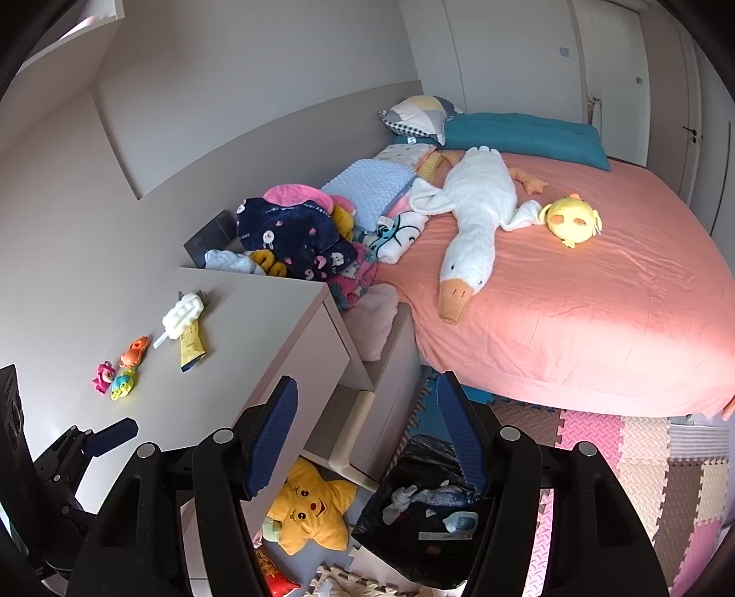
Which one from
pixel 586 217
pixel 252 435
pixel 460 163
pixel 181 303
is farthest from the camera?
pixel 460 163

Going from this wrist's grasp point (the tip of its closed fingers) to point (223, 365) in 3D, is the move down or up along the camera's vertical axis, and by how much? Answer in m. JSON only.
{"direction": "down", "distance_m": 0.040}

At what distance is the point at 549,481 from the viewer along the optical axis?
0.062m

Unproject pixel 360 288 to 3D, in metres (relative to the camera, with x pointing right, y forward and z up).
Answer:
(-0.018, 0.749, 0.054)

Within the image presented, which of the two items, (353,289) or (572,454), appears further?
(353,289)

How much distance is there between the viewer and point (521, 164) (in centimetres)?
119.7

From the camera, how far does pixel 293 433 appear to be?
0.387m

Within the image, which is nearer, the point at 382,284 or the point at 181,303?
the point at 181,303

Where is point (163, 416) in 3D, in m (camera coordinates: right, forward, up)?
(-0.287, 0.299, -0.152)

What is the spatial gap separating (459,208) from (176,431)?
0.914 metres

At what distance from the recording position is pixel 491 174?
33.25 inches

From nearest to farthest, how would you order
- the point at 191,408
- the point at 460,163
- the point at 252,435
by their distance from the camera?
1. the point at 252,435
2. the point at 191,408
3. the point at 460,163

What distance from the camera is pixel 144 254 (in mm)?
523

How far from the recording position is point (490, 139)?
1326mm

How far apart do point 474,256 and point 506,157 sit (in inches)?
42.97

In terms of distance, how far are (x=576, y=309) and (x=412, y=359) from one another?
0.525 meters

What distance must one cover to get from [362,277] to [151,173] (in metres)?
0.641

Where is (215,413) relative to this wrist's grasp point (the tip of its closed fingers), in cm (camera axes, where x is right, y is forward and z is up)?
(-18.5, 16.2, -9.1)

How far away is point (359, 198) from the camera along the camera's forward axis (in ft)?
2.816

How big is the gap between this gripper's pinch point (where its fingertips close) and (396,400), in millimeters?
727

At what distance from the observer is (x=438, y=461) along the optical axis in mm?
722

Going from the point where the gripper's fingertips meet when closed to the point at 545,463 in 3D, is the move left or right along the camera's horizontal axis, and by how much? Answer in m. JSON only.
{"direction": "right", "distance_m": 0.055}

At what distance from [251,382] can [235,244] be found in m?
0.595

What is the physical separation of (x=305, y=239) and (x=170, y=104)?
560 millimetres

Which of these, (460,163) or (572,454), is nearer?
(572,454)

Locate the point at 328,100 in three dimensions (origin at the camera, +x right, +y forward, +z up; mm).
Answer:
(-174, 1010, 937)

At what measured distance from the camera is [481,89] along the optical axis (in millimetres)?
1835
